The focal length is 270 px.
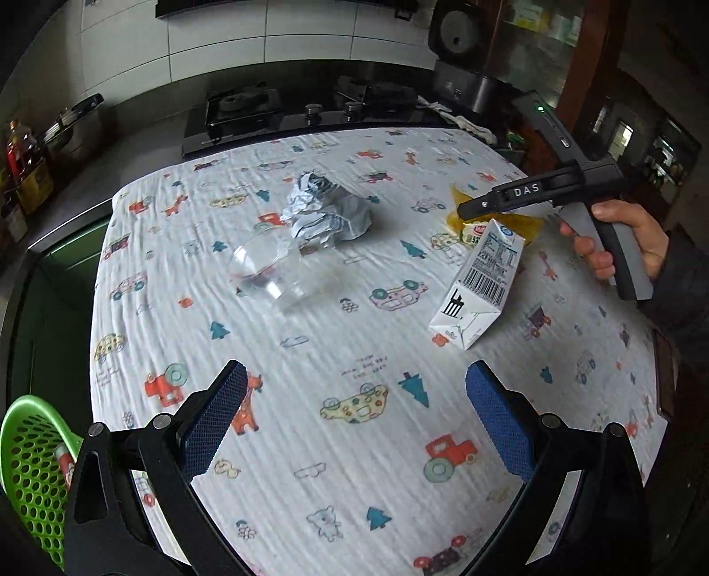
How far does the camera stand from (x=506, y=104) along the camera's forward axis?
0.67 metres

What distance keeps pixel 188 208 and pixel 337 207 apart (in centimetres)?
22.5

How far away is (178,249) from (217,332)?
126mm

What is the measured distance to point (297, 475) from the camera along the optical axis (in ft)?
0.49

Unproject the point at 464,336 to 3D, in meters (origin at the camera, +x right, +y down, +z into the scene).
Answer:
(0.090, 0.042, 0.214)

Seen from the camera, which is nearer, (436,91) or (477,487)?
(477,487)

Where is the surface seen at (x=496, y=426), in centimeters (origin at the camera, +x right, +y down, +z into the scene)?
(5.0, 5.1, 8.0)

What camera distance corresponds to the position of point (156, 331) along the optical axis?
19.7cm

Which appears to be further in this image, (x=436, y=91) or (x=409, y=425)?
(x=436, y=91)

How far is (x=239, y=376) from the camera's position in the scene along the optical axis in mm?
101

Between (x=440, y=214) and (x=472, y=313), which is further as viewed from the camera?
(x=440, y=214)

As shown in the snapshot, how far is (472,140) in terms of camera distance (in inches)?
22.35

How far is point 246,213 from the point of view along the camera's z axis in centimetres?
30.1

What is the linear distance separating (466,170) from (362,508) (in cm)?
51.3

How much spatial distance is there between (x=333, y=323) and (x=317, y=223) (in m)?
0.09

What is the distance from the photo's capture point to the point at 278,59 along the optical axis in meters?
0.67

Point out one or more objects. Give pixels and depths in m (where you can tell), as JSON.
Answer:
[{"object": "cartoon-print cloth", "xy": [355, 443], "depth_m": 0.169}, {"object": "clear plastic cup", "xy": [270, 270]}, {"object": "green perforated basket", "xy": [31, 465]}, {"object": "crumpled grey paper ball", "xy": [328, 213], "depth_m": 0.225}, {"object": "yellow wrapper", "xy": [523, 222], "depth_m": 0.246}, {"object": "white milk carton", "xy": [483, 284], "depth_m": 0.184}]

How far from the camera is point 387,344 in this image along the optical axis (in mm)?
220
